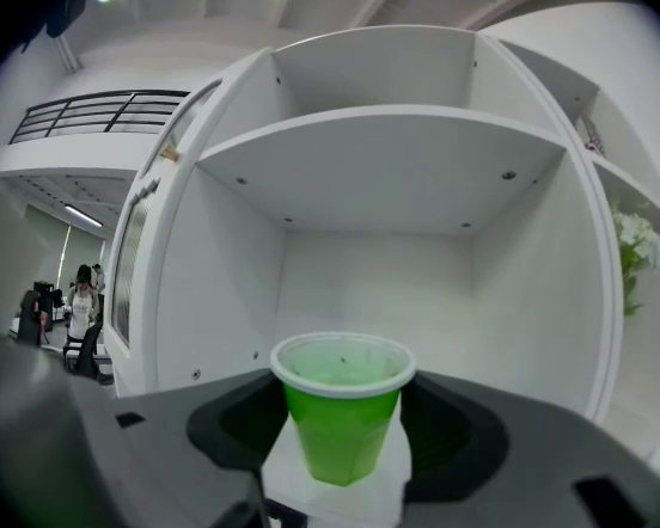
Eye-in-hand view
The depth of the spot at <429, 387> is 5.8 centimeters.
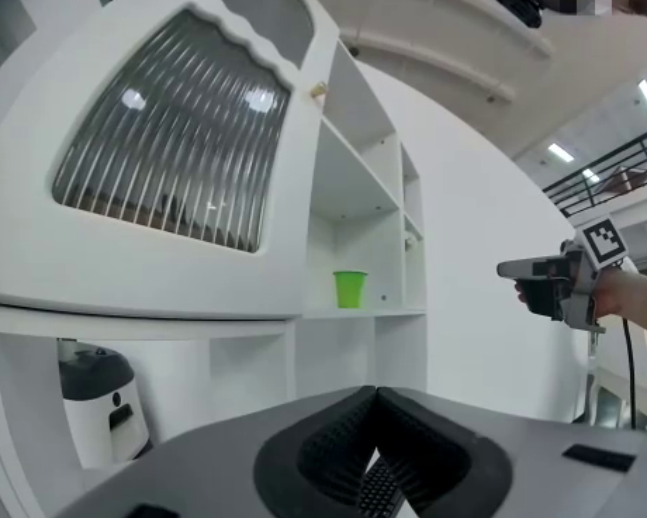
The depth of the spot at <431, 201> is 97.4 centimeters.
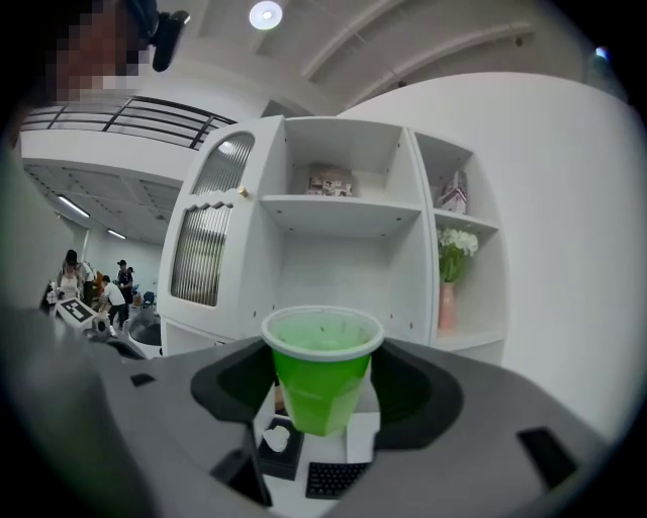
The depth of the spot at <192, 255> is 32.4 centimeters.
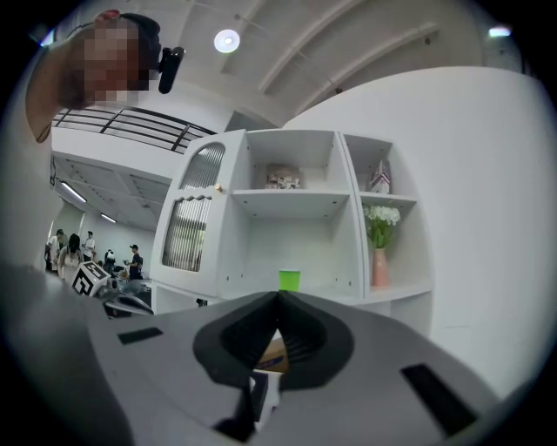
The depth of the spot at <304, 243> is 59.2 centimeters.
